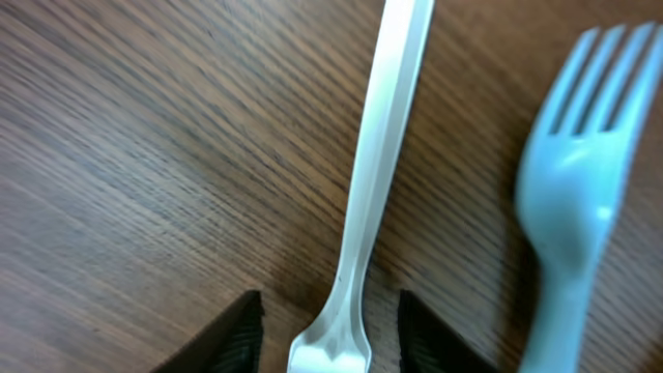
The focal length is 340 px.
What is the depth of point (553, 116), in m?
0.083
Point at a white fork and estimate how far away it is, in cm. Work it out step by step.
Location: (581, 144)
Edge pixels: (518, 178), (618, 206)
Apparent size = √((618 − 518)² + (206 − 178)²) = 104 px
True size ≈ 2.5 cm
Depth = focal length × true size / apparent size = 340 × 2.5 / 104 = 8.2 cm
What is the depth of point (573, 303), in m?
0.099
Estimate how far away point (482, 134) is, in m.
0.087
